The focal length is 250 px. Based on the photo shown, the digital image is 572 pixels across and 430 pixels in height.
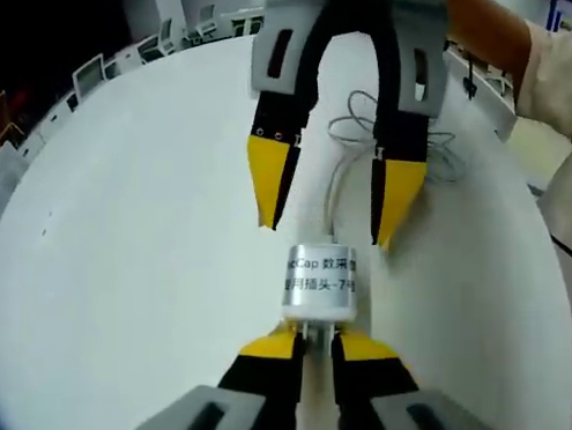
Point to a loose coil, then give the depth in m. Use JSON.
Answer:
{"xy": [351, 131], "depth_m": 0.227}

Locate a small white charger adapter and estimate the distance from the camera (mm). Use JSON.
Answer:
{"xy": [320, 283], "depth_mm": 103}

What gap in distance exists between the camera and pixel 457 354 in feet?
0.329

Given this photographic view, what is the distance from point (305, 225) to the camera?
17.0 cm

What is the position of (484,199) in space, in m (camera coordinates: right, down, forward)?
(0.169, -0.014, 0.158)

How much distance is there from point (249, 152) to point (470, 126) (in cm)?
26.9

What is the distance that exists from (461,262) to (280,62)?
164mm

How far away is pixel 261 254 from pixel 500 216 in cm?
19.8

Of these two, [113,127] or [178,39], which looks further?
[178,39]

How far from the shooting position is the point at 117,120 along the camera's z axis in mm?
372

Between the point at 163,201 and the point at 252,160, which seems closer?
the point at 252,160

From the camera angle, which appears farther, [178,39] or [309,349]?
[178,39]

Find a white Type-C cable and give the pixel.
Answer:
(334,194)

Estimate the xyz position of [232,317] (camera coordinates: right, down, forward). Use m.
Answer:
(-0.034, 0.063, 0.140)

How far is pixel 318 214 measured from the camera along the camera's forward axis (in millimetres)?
174

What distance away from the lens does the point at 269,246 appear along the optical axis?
16.5cm

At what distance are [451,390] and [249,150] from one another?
17.5cm

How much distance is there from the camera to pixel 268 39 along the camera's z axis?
0.089 m

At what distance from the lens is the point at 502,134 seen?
325 mm

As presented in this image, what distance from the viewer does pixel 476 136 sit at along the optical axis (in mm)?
205

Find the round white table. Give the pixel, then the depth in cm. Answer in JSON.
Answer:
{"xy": [133, 220], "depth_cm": 20.2}
